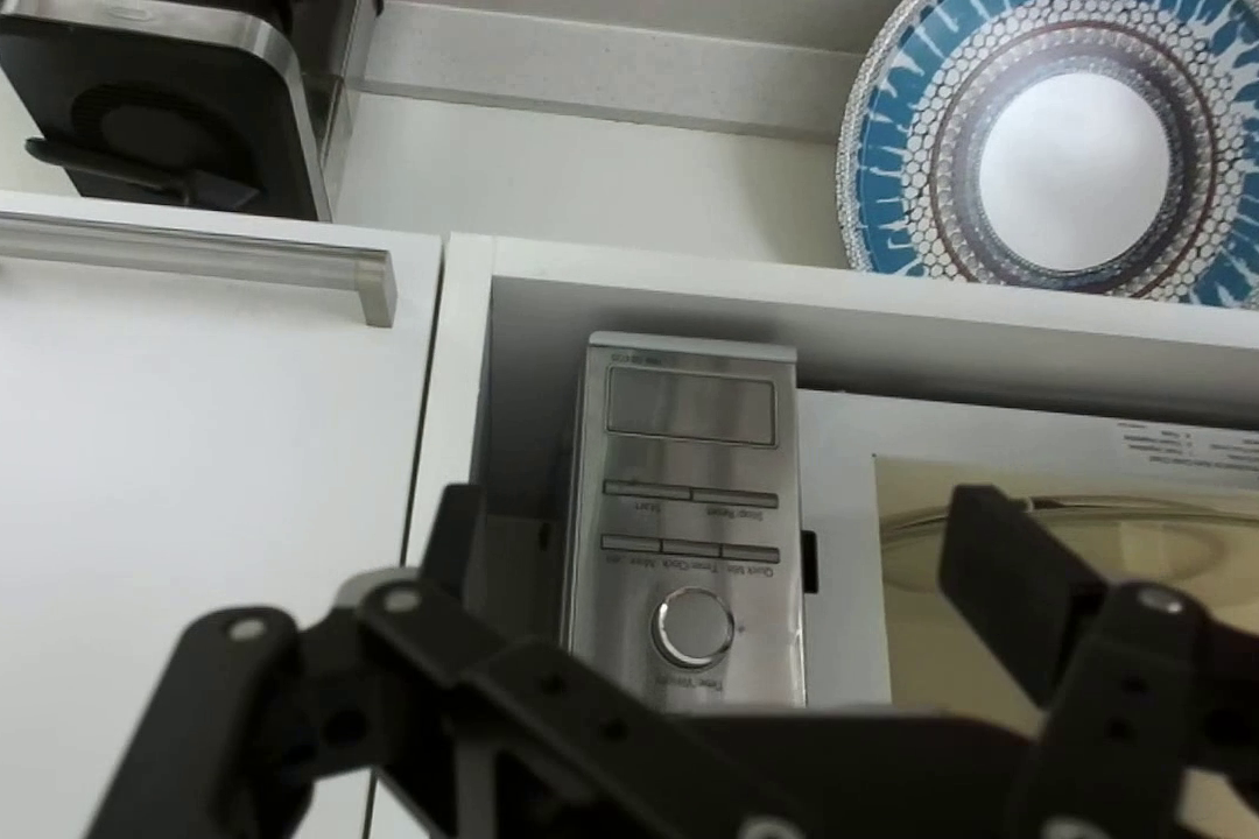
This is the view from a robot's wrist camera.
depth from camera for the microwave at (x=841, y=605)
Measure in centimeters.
34.7 cm
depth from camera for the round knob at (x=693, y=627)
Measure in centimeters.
30.5 cm
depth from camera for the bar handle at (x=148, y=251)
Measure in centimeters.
30.6 cm
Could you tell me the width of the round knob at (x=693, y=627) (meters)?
0.029 m
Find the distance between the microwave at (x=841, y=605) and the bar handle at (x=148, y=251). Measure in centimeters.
29.8 cm
